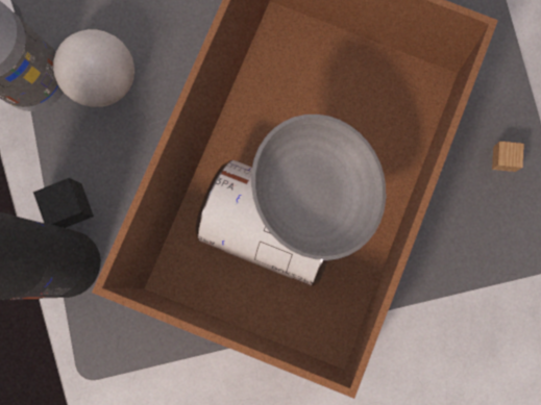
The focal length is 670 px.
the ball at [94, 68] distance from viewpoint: 57.1cm
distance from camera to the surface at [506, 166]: 57.8cm
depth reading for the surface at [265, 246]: 53.5cm
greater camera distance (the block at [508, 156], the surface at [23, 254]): the block at [508, 156]
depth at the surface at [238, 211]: 53.3cm
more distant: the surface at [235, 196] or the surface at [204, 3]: the surface at [204, 3]
